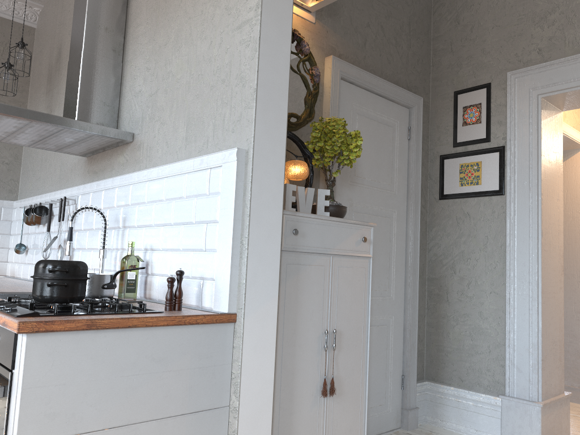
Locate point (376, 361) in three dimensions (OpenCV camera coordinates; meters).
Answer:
(0.42, 0.92, 3.20)

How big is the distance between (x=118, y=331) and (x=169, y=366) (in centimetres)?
24

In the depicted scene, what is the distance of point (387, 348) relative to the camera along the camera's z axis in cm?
328

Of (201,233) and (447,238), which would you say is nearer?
(201,233)

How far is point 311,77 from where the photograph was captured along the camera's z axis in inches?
115

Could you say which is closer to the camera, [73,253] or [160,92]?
[160,92]

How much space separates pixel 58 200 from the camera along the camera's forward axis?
3541 mm

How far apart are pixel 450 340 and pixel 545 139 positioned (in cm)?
148

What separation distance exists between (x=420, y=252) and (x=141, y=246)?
197cm

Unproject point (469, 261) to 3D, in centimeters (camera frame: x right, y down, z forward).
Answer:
(108, 30, 343)

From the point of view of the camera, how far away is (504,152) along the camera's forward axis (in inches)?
131

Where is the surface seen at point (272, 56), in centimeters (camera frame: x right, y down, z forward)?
(-17, -68, 211)

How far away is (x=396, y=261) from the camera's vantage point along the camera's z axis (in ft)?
11.1

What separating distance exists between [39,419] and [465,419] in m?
2.69

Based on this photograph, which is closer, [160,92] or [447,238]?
[160,92]

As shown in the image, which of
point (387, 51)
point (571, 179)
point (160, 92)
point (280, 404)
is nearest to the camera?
point (280, 404)

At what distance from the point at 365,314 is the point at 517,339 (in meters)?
1.20

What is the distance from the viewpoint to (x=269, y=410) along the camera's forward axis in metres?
2.02

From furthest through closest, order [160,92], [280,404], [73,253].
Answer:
[73,253] > [160,92] > [280,404]

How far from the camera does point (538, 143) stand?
10.4ft

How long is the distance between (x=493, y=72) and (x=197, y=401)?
9.36 feet

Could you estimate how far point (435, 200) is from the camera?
12.1 ft

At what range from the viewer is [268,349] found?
6.68 feet
